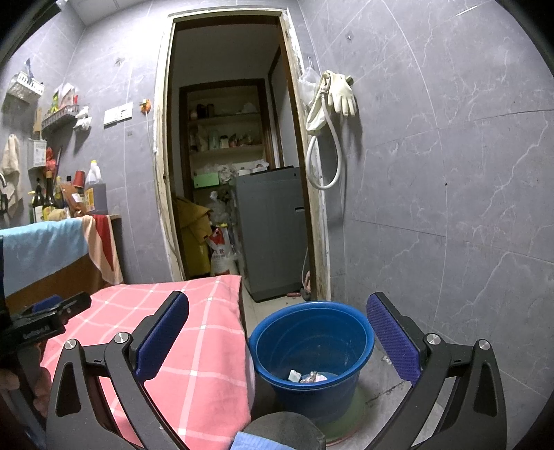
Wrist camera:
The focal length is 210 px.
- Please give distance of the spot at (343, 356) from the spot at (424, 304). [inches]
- 12.3 inches
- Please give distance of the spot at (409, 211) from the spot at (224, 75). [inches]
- 90.5 inches
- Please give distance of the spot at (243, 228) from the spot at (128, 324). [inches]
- 39.0 inches
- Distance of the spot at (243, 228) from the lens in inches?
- 51.2 inches
